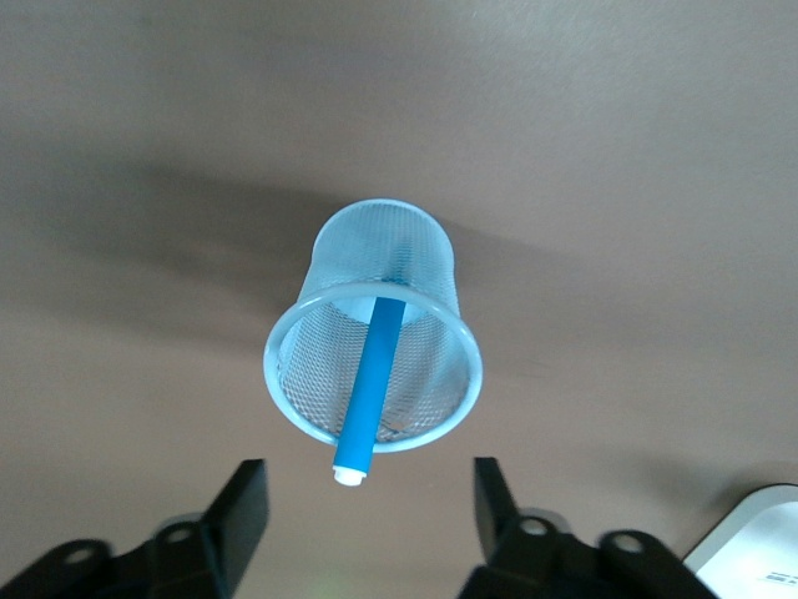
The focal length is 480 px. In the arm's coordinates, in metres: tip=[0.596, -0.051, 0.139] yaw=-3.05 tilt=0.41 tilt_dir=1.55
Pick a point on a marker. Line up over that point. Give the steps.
Marker: at (370, 389)
Spot straight below the gripper: (381, 379)
Gap right in the image ≈ -0.003 m
Gap up in the image ≈ -0.004 m
Image right, in the arm's axes = (cos(yaw), sin(yaw)) = (cos(-3.05), sin(-3.05)) = (-0.996, -0.091)
Image up, in the arm's axes = (-sin(yaw), cos(yaw)) = (0.091, -0.996)
Move = gap right × image right + gap up × image up = -0.003 × (-0.996, -0.091) + (-0.004) × (0.091, -0.996) = (0.003, 0.004) m
Target = tip + move = (0.596, -0.051) + (0.003, 0.004) = (0.599, -0.047) m
Distance to move = √(0.003² + 0.004²) = 0.005 m
Lined up before the move (within 0.02 m)? 0.005 < 0.02, so yes
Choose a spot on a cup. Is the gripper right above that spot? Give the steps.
Cup: at (404, 268)
Spot straight below the gripper: (381, 379)
Gap right in the image ≈ 0.010 m
Gap up in the image ≈ 0.044 m
Image right, in the arm's axes = (cos(yaw), sin(yaw)) = (cos(-3.05), sin(-3.05)) = (-0.996, -0.091)
Image up, in the arm's axes = (-sin(yaw), cos(yaw)) = (0.091, -0.996)
Move = gap right × image right + gap up × image up = 0.010 × (-0.996, -0.091) + 0.044 × (0.091, -0.996) = (-0.006, -0.045) m
Target = tip + move = (0.596, -0.051) + (-0.006, -0.045) = (0.590, -0.096) m
Distance to move = √((-0.006)² + (-0.045)²) = 0.045 m
Lined up (within 0.02 m)? 0.045 ≥ 0.02, so no
